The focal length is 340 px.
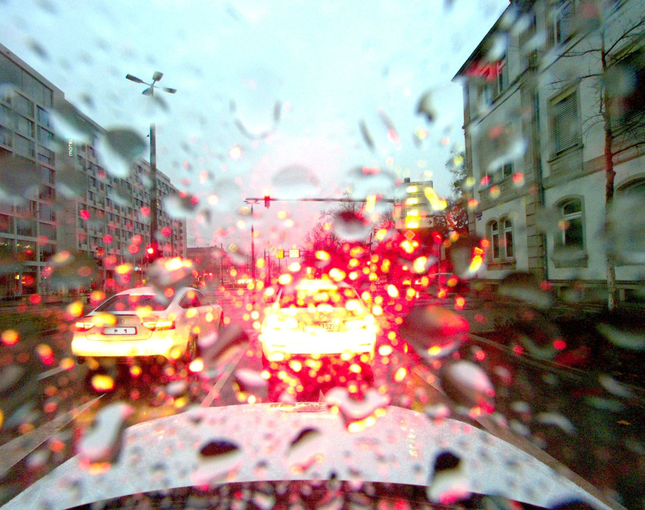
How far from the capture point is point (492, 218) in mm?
17298

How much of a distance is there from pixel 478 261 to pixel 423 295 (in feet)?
25.7

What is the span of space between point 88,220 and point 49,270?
1191 cm

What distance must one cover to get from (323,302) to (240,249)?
40627 mm

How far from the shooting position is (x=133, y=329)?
487cm

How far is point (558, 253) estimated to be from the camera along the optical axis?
1342cm

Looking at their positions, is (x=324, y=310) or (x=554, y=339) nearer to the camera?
(x=324, y=310)

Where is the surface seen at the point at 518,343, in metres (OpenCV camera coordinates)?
(3.94, 1.79, 7.26)

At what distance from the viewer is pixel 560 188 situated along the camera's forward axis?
1337cm

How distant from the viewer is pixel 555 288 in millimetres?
13552

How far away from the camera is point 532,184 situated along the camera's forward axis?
47.2 feet

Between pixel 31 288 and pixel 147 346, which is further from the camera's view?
pixel 31 288

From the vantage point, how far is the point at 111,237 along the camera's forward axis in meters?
66.8

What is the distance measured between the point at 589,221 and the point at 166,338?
43.9 ft

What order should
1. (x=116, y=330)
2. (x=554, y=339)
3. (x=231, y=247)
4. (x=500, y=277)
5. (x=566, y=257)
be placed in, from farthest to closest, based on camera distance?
1. (x=231, y=247)
2. (x=500, y=277)
3. (x=566, y=257)
4. (x=554, y=339)
5. (x=116, y=330)

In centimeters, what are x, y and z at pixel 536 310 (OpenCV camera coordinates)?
(723, 191, 1233)

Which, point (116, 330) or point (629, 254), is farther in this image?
point (629, 254)

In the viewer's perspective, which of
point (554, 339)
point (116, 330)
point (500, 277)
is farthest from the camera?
point (500, 277)

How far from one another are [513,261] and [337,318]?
43.2 ft

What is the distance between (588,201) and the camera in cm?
1215

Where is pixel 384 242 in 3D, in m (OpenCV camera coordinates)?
(2.91, -0.59, 17.07)

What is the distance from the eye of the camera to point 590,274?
1205 cm

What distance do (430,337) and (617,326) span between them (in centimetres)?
343
